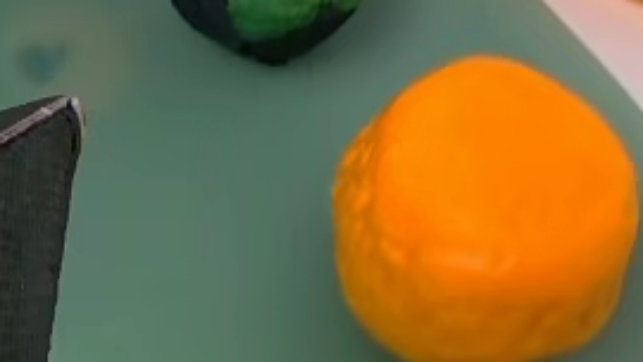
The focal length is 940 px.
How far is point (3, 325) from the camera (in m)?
0.076
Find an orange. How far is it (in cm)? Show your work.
Location: (487, 196)
Endpoints: (334, 215), (637, 215)
Apparent size = 637 - 334 = 303 px
Actual size ≈ 6.7 cm
Distance from the camera = focal length * actual size / apparent size = 940 * 6.7 / 303 = 20.8 cm
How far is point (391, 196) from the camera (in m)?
0.204
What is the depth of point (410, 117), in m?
0.216
